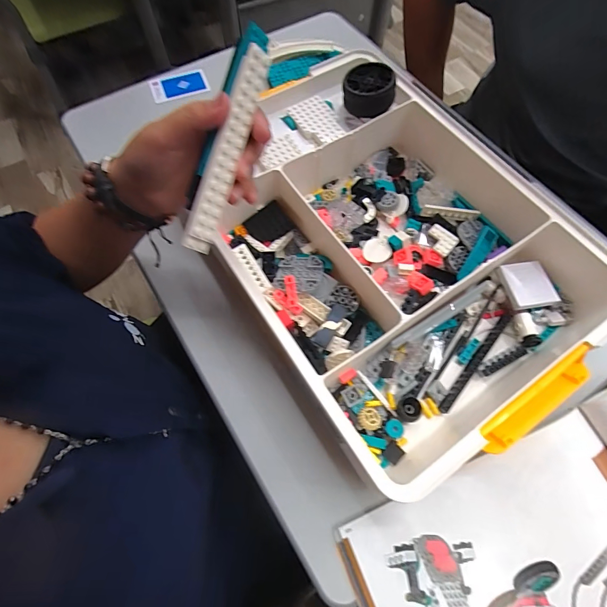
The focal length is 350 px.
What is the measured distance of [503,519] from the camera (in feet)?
0.994

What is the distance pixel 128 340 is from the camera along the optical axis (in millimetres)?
277

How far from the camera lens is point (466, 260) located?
38.0cm

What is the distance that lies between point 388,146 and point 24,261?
1.349ft

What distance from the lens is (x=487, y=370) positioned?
33.9 centimetres

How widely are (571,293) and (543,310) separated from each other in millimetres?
31

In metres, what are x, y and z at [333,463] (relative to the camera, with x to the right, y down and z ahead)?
(0.028, 0.149, 0.324)

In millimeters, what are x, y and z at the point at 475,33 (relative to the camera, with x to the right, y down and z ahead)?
(1028, -1607, 2072)

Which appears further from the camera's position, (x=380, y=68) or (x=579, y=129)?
(x=579, y=129)

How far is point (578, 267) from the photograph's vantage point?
13.90 inches

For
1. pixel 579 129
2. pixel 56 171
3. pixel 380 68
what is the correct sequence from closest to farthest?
pixel 380 68 → pixel 579 129 → pixel 56 171

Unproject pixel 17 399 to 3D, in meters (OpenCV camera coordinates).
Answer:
(-0.147, 0.050, 0.179)

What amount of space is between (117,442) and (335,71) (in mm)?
456

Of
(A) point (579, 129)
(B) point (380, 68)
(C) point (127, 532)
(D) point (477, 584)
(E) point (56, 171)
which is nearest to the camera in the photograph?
(C) point (127, 532)

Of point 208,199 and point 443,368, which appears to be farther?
point 443,368

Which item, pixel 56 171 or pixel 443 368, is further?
pixel 56 171

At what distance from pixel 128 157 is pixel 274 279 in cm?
16.9

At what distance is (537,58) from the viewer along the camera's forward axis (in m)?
0.469

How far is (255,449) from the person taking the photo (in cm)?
33.4

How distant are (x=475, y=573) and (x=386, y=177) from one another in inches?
16.27

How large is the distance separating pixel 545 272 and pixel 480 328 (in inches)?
3.61

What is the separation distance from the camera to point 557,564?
287 millimetres

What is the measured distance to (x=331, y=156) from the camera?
0.404 m
